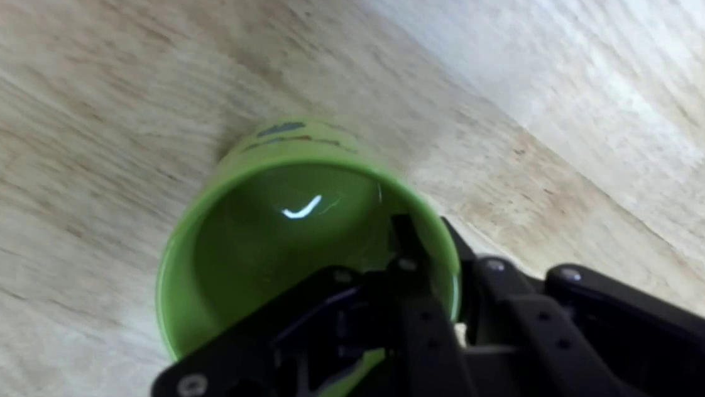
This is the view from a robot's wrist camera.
Relative to the camera, the spot at pixel (134,208) sits at a depth of 209 mm.
The real-world distance between the spot at pixel (382,0) and the spot at pixel (329,29) is approximately 26 mm.
Looking through the camera, the spot at pixel (69,145) is about 197 mm away.
From where the picture was taken, the spot at pixel (329,29) is about 197 mm away.
The spot at pixel (382,0) sits 196 mm from the camera.
The depth of the spot at pixel (251,280) is 192 mm.
Measured from the camera, the spot at pixel (575,37) is 212 mm away.
The camera depth at the spot at pixel (87,2) is 181 mm.
